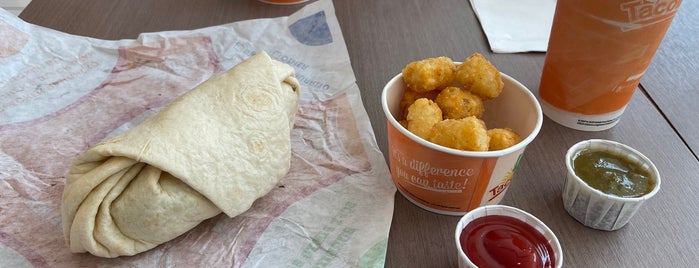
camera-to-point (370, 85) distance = 54.0 cm
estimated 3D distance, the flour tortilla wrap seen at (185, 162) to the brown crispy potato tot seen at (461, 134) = 15.5 cm
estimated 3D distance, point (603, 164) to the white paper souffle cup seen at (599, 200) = 3.1 cm
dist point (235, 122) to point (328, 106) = 11.1 cm
